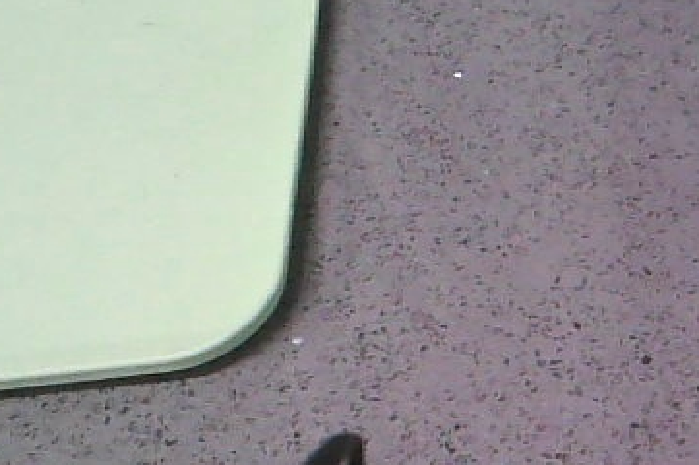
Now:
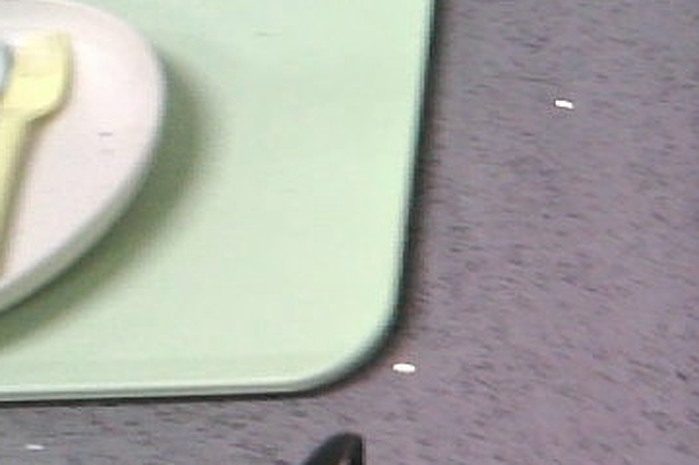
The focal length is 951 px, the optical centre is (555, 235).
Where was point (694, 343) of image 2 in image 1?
[588, 294]
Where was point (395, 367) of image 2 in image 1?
[287, 339]
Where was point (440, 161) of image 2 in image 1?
[332, 136]
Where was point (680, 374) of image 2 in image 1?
[575, 323]
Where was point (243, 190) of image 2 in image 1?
[128, 176]
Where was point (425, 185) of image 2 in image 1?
[317, 160]
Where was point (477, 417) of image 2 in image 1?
[371, 380]
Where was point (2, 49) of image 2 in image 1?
out of view
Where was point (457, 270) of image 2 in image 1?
[352, 241]
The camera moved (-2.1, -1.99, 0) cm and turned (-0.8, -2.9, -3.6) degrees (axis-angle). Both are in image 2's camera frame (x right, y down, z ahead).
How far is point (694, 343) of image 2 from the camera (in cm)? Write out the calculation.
In image 1: (588, 294)
Lens distortion: small
Corrected for the turn = (588, 294) rotated by (0.8, 2.9, 3.6) degrees = (633, 284)
Disparity in x = 633 - 694 = -61 px
Pixels from centre = 633 - 555 = 78 px
Depth = (focal length * move right - pixels from centre * move ahead) / disparity = (951 * (-2.1) - 78 * 0) / (-61) = (-1997.1 - 0) / (-61) = -1997.1 / (-61) = 32.7 cm
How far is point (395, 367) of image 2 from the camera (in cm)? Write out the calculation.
In image 1: (287, 339)
Lens distortion: small
Corrected for the turn = (287, 339) rotated by (0.8, 2.9, 3.6) degrees = (333, 309)
Disparity in x = 333 - 395 = -62 px
Pixels from centre = 333 - 555 = -222 px
Depth = (focal length * move right - pixels from centre * move ahead) / disparity = (951 * (-2.1) - (-222) * 0) / (-62) = (-1997.1 - 0) / (-62) = -1997.1 / (-62) = 32.2 cm
